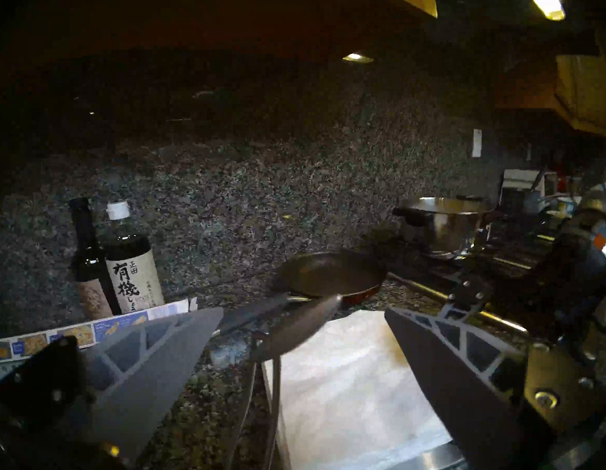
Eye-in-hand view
- checking depth order, the surface at 354,355 or the surface at 120,58 nearer the camera?
- The surface at 354,355.
- what is distance between the surface at 354,355 and the surface at 120,58
In cm, please.
- 56.0 centimetres.
- Pick the nearer of the surface at 301,187 and the surface at 161,447.
- The surface at 161,447.
- Can you estimate how far the surface at 177,83 is from the surface at 161,447? In cm, please.
- 52.2 centimetres.
- Check: the surface at 309,453 nearer than 7 centimetres to camera?
- No.
- How far from the surface at 309,453 is the surface at 301,187? In cm, please.
- 50.2 centimetres.
- how about the surface at 181,91, is it farther than 90 centimetres from the camera
- No.
